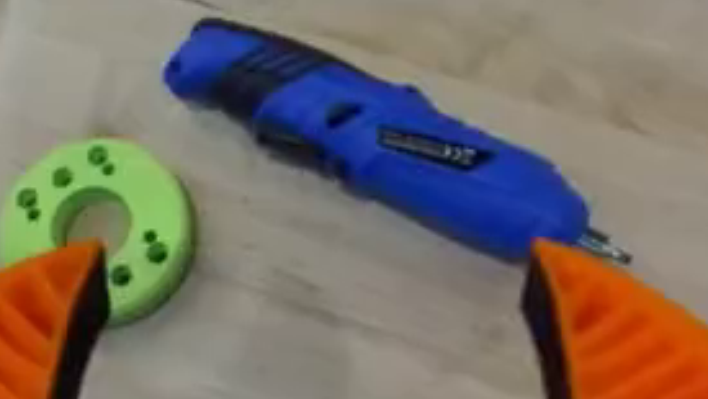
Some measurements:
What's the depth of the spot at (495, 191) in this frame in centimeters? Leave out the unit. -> 40.6
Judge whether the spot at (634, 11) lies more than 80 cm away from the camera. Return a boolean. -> false
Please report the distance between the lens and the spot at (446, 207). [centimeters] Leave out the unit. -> 41.1
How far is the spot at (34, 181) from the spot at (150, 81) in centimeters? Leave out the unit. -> 7.7
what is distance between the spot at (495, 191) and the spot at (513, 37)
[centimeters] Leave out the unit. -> 10.0
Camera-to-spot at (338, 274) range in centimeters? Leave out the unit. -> 44.8
